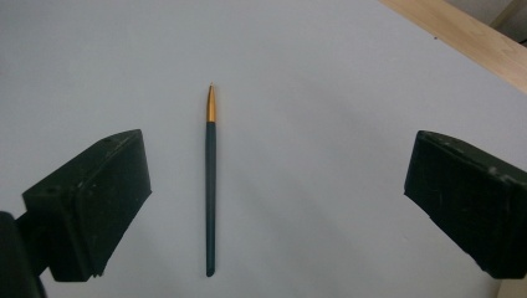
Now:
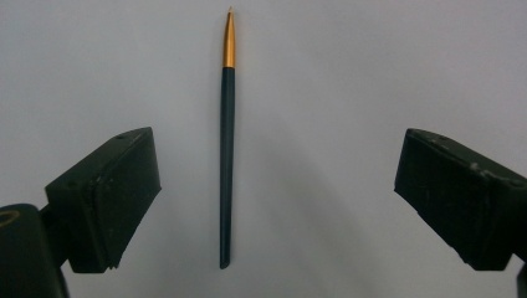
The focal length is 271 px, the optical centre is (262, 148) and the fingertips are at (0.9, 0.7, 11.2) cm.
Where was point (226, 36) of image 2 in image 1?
[209, 101]
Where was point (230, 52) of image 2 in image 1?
[212, 111]
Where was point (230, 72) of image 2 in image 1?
[212, 125]
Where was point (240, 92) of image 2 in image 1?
[220, 139]
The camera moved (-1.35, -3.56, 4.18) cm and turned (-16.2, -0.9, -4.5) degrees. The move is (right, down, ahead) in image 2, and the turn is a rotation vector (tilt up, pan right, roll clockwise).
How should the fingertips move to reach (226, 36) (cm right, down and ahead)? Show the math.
In image 1: (209, 101)
Lens distortion: small
With the camera's turn undone = (209, 101) rotated by (16.2, 0.9, 4.5) degrees = (216, 12)
Shift in y = 12 - 36 = -24 px
Pixels from centre = 12 - 148 = -136 px
Depth = (focal length * move down - pixels from centre * move ahead) / shift = (271 * (-3.56) - (-136) * 4.18) / (-24) = (-964.76 - (-568.48)) / (-24) = -396.28 / (-24) = 16.5 cm
Right of the camera = (x - centre x) * depth / focal length = (226 - 262) * 16.5 / 271 = -2.2 cm
Down from the camera = (y - centre y) * depth / focal length = (36 - 148) * 16.5 / 271 = -6.8 cm
From the fingertips = (right, down, depth) - fingertips = (-2.2, -6.8, 16.5) - (0.9, 0.7, 11.2) = (-3.1, -7.5, 5.3) cm
Would the fingertips close on that exact spot? no
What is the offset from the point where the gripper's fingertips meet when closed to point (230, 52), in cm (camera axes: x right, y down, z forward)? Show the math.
In image 1: (212, 111)
Lens distortion: small
With the camera's turn undone = (212, 111) rotated by (16.2, 0.9, 4.5) degrees = (219, 24)
Shift in y = 24 - 52 = -28 px
Pixels from centre = 24 - 148 = -124 px
Depth = (focal length * move down - pixels from centre * move ahead) / shift = (271 * (-3.56) - (-124) * 4.18) / (-28) = (-964.76 - (-518.32)) / (-28) = -446.44 / (-28) = 15.9 cm
Right of the camera = (x - centre x) * depth / focal length = (230 - 262) * 15.9 / 271 = -1.9 cm
Down from the camera = (y - centre y) * depth / focal length = (52 - 148) * 15.9 / 271 = -5.6 cm
From the fingertips = (right, down, depth) - fingertips = (-1.9, -5.6, 15.9) - (0.9, 0.7, 11.2) = (-2.8, -6.3, 4.7) cm
Would the fingertips close on that exact spot? no
